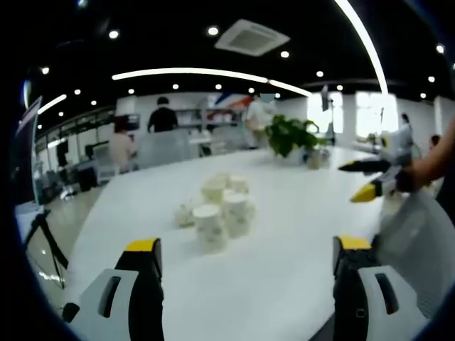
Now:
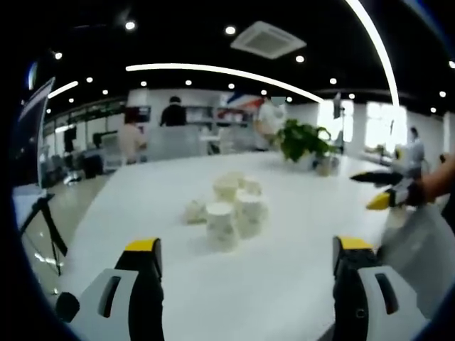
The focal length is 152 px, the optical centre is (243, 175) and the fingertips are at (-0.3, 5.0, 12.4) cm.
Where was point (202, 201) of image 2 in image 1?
[191, 204]
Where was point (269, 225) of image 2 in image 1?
[258, 224]
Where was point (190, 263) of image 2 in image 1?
[182, 266]
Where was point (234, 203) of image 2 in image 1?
[221, 204]
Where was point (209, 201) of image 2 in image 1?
[197, 204]
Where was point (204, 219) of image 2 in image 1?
[193, 222]
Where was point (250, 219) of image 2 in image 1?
[238, 219]
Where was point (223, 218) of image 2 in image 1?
[210, 220]
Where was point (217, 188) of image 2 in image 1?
[205, 190]
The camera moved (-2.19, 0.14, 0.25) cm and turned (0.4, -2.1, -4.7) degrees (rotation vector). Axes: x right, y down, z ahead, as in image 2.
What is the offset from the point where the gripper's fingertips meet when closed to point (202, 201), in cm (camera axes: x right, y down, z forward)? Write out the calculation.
Match in image 1: (191, 204)
Lens distortion: small
Corrected for the turn = (191, 204) rotated by (-0.4, 2.1, 4.7) degrees = (195, 201)
Shift in x = 195 − 202 = -7 px, too small to triangulate
Depth ≈ 34.8 cm
Right of the camera ≈ -9.5 cm
Down from the camera ≈ 6.3 cm
From the fingertips = (right, down, depth) − fingertips = (-9.5, 6.3, 34.8) − (-0.3, 5.0, 12.4) = (-9.2, 1.3, 22.4) cm
Would closing now pinch that exact spot? no
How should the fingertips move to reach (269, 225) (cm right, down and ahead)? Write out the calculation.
Match in image 1: (258, 224)
Lens distortion: small
Corrected for the turn = (258, 224) rotated by (-0.4, 2.1, 4.7) degrees = (260, 227)
Shift in x = 260 − 269 = -9 px, too small to triangulate
Depth ≈ 35.5 cm
Right of the camera ≈ 6.4 cm
Down from the camera ≈ 12.4 cm
From the fingertips = (right, down, depth) − fingertips = (6.4, 12.4, 35.5) − (-0.3, 5.0, 12.4) = (6.7, 7.4, 23.1) cm
Would closing now pinch that exact spot? no
